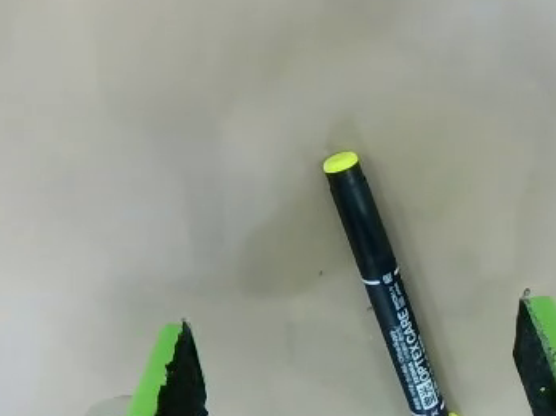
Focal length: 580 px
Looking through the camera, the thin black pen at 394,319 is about 0.154 m away.
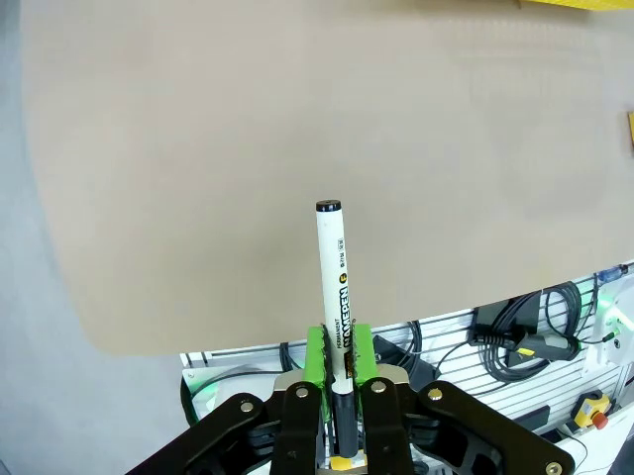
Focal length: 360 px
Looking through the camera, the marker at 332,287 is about 0.132 m away.
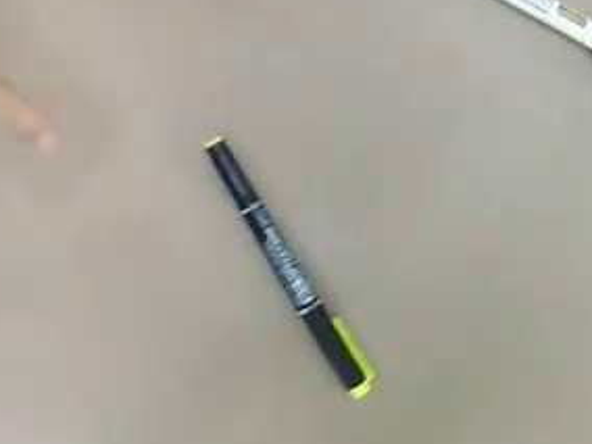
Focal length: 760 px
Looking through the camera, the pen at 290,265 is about 0.332 m away.
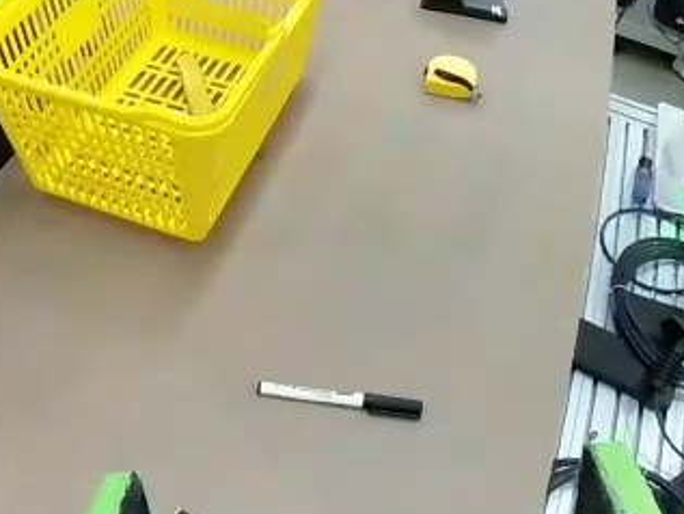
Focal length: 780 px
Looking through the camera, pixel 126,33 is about 0.832 m away.
